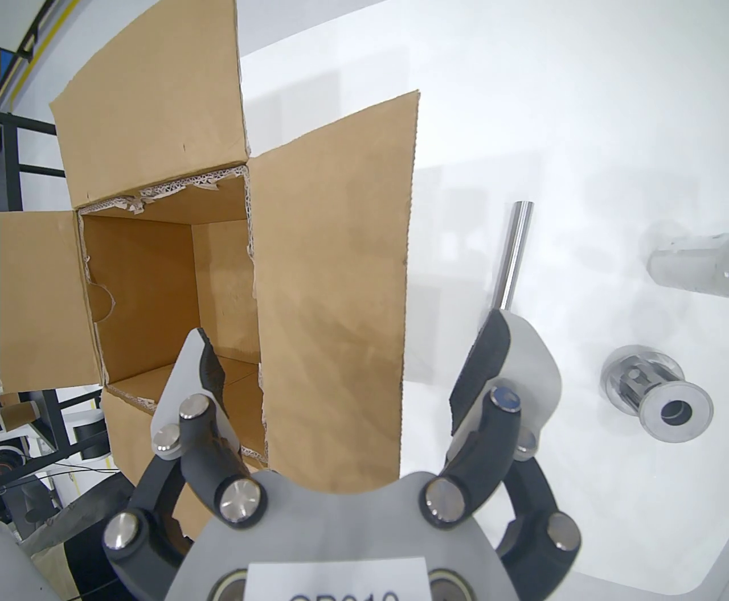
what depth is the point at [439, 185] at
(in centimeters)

27.6 centimeters

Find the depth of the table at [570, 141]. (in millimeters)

222 millimeters

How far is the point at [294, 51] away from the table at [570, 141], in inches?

13.0 inches

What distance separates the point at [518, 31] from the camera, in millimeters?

225 millimeters

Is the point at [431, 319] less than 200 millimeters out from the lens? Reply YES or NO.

NO

